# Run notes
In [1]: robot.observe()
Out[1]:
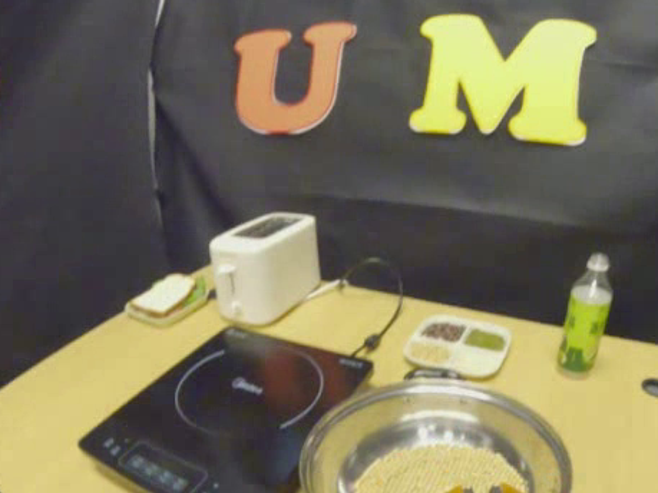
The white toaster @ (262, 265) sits 79.7cm from the camera.
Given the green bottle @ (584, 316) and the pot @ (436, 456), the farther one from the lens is the green bottle.
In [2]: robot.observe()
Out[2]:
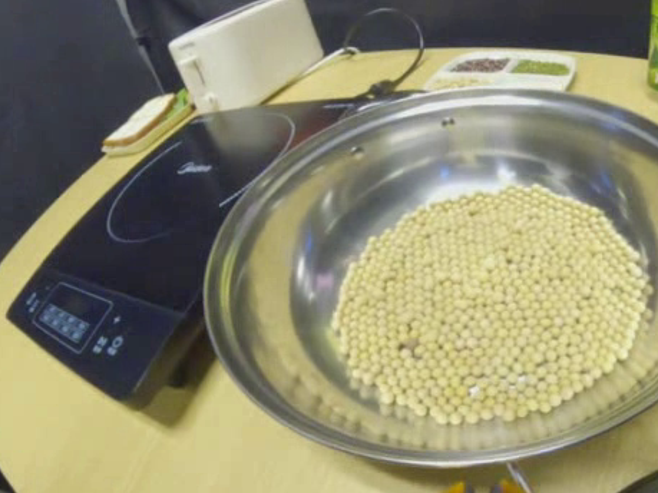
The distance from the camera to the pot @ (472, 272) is 25.2cm.
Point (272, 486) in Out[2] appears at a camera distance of 21.6cm.
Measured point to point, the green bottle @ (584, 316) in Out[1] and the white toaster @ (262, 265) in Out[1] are 52.9cm apart.
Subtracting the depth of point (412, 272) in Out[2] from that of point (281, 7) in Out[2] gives 36.2cm.
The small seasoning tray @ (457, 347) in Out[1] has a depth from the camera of 70.1cm.
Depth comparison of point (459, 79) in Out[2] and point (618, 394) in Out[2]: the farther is point (459, 79) in Out[2].
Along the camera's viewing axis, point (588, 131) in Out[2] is 24.9cm out.
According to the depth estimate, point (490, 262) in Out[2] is 25.2cm from the camera.
